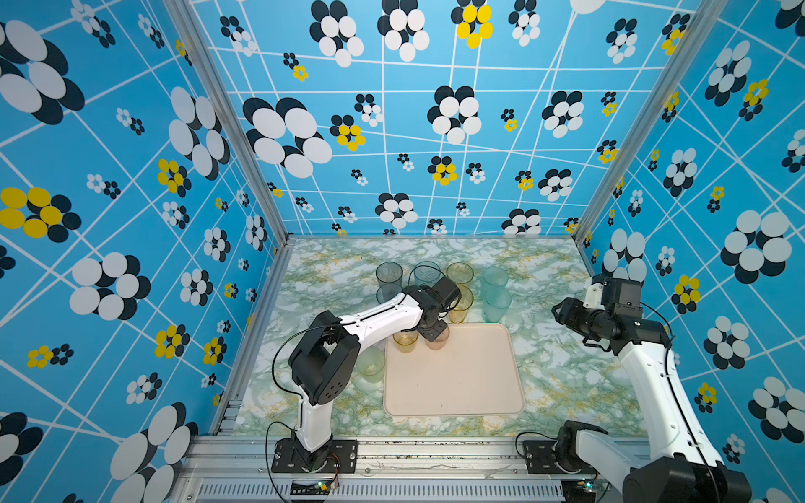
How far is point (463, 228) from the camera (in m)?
1.245
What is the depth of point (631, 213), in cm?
98.0
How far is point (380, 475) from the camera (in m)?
0.735
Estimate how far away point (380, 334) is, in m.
0.562
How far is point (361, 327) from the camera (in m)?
0.521
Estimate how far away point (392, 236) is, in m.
1.264
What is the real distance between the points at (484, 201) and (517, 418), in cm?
72.4
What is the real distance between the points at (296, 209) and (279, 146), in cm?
26.2
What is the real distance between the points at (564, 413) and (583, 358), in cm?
18.2
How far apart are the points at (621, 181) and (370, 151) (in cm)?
82.9
